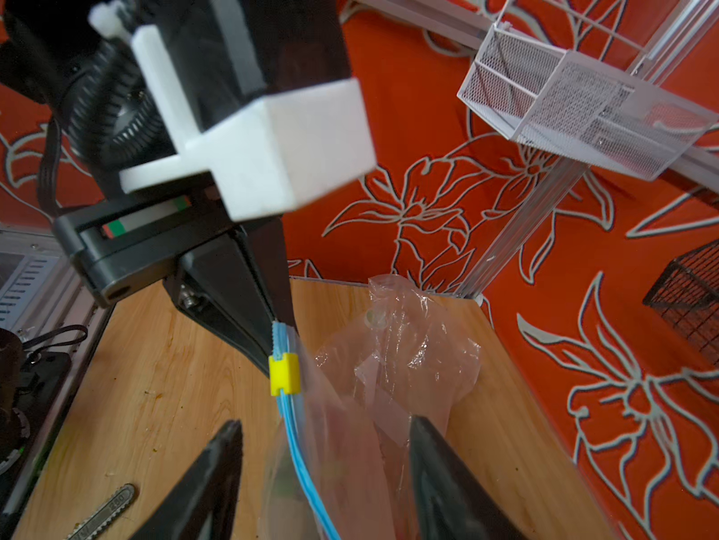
Q: I need to know which is nearer the camera, the spot at pixel x=193, y=208 or the spot at pixel x=451, y=209. Format: JSON
A: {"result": "spot at pixel x=193, y=208"}
Q: Which is closer: the spot at pixel x=605, y=218, the spot at pixel x=37, y=63? Format: JSON
A: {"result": "spot at pixel x=37, y=63"}
Q: Need depth of the spot at pixel x=55, y=60 from the camera. [meters] Format: JSON
A: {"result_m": 0.112}
Q: Determine whether the spot at pixel x=523, y=186 is positioned at a distance of less than 0.8 m from the camera. Format: JSON
A: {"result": true}
Q: How far into the scene is the spot at pixel x=5, y=241, counting from the camera in meters? Format: JSON
A: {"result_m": 0.406}
